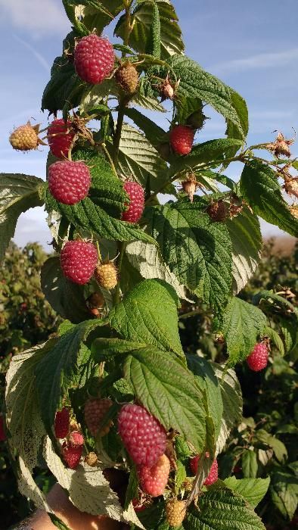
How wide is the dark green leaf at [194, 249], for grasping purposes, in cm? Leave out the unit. 3.5
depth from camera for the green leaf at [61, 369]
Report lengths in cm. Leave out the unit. 37.5
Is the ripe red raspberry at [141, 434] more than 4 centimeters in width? No
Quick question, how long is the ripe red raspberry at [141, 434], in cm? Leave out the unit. 2.7
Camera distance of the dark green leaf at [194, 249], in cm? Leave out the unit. 41.9
